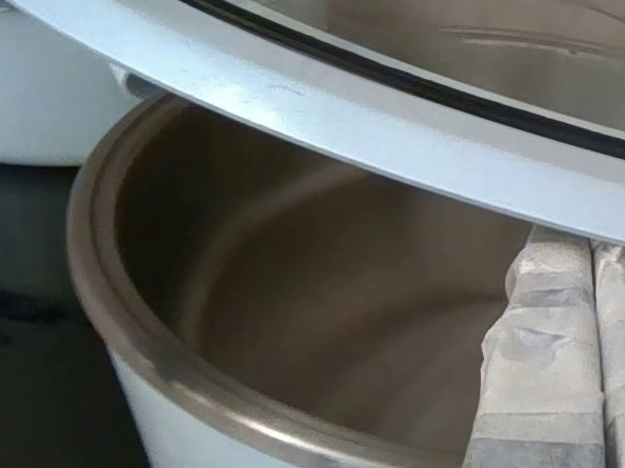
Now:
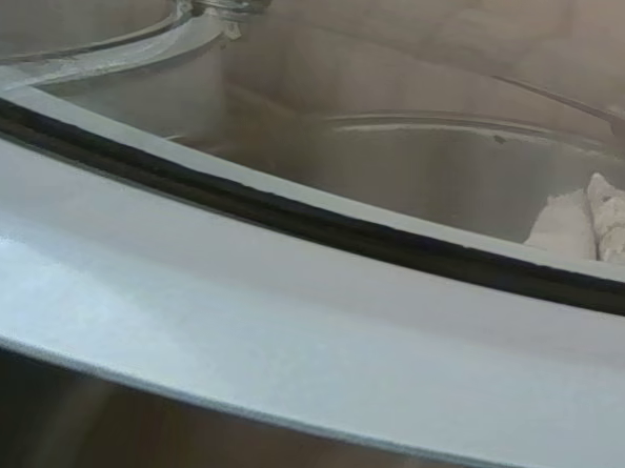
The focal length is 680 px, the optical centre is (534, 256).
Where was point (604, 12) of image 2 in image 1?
out of view
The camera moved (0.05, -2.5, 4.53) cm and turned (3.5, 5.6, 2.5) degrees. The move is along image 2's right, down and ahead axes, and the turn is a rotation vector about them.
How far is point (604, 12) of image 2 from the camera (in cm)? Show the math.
Same point in image 1: out of view, so can't triangulate
Estimated depth ≈ 40.0 cm
